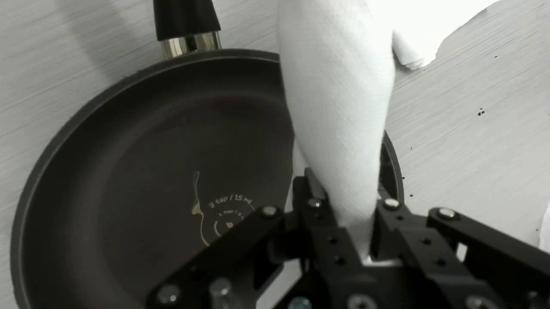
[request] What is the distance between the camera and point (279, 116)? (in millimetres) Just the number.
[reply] 291
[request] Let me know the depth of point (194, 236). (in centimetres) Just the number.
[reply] 30.3
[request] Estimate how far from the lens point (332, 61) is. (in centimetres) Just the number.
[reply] 11.5
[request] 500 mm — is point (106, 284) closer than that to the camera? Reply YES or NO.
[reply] YES
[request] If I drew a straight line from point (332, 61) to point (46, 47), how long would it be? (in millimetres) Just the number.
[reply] 232
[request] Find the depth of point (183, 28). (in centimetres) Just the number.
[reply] 20.8
